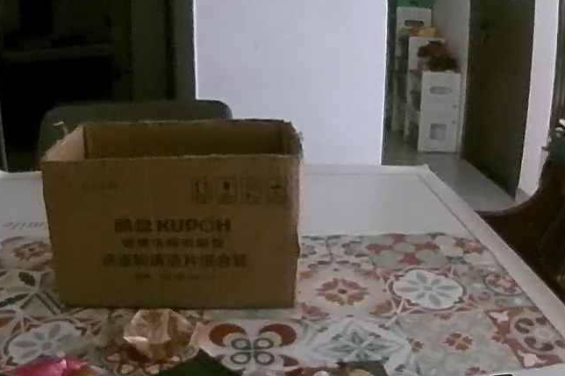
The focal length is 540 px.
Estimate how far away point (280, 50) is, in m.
1.600
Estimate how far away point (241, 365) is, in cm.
42.7
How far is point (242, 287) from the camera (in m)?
0.494
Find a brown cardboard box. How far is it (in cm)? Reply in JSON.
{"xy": [185, 211], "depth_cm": 46.3}
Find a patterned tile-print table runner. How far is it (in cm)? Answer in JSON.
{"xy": [433, 307], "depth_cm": 50.3}
